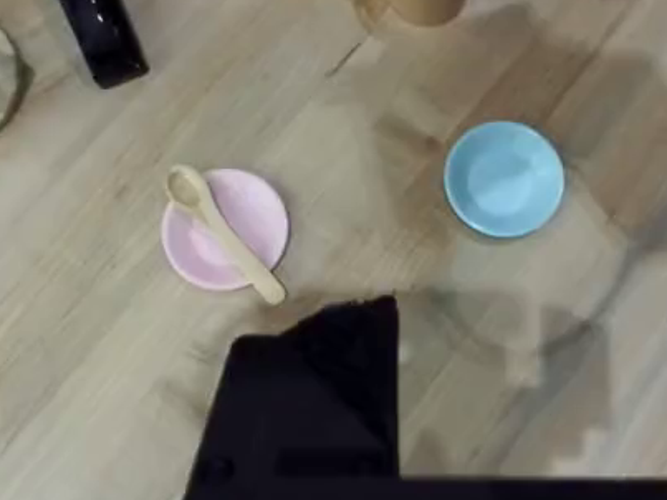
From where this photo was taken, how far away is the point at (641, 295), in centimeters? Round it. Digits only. 38
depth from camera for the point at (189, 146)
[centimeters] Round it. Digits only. 42
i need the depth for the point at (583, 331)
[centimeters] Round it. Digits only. 38
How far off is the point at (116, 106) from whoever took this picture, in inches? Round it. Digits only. 17
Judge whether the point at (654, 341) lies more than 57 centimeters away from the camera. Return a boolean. False
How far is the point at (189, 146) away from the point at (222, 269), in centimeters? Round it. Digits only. 9
